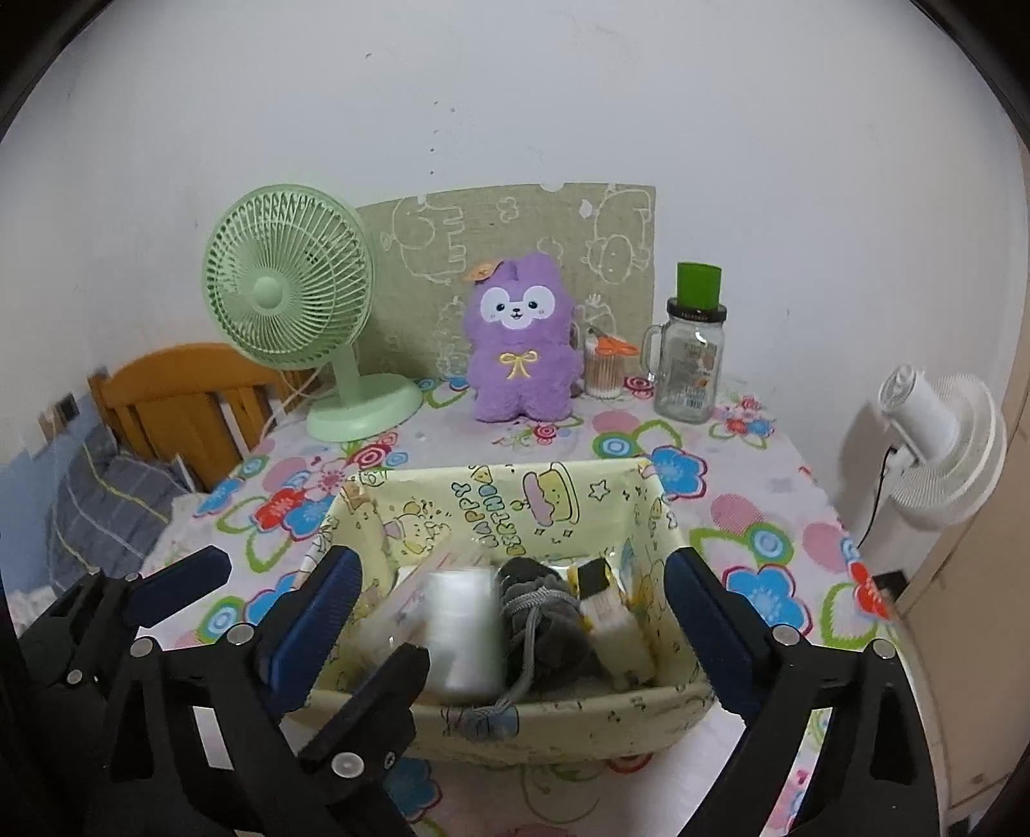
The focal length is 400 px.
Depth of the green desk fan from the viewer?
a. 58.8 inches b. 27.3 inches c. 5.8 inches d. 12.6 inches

d

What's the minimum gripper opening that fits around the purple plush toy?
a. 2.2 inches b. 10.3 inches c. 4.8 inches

c

